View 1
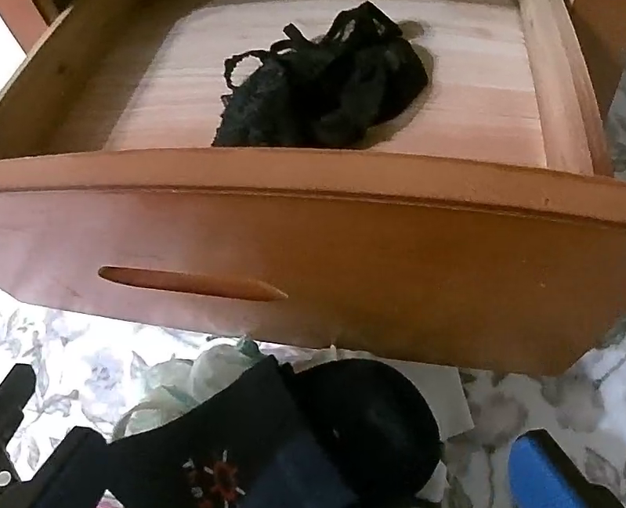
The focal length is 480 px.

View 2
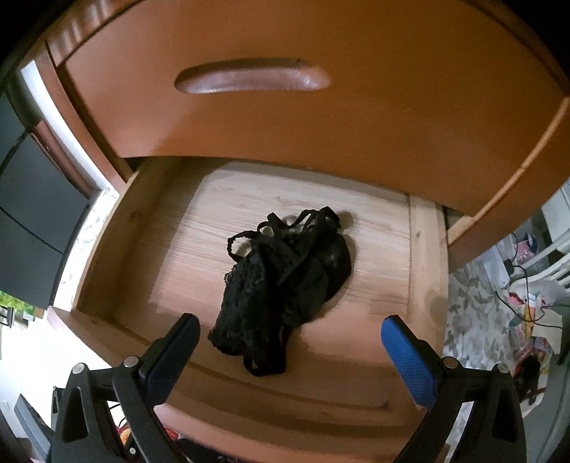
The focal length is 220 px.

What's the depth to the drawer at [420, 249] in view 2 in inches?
~8.1 in.

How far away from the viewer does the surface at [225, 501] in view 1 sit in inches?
~7.4 in.

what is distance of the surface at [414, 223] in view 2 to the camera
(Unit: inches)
~9.3 in.

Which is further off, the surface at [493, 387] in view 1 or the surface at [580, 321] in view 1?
The surface at [493, 387] in view 1.

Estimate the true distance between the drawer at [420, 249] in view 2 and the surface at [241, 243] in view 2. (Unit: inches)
~7.9 in.

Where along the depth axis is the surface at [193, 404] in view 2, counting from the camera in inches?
~4.0 in.

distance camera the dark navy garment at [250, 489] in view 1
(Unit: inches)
~7.4 in.

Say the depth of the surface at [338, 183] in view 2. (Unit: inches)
~11.1 in.

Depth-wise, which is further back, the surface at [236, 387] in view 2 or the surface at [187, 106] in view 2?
The surface at [236, 387] in view 2.

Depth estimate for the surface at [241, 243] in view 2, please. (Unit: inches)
~9.6 in.

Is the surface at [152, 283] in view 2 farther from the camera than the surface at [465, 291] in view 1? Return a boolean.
True

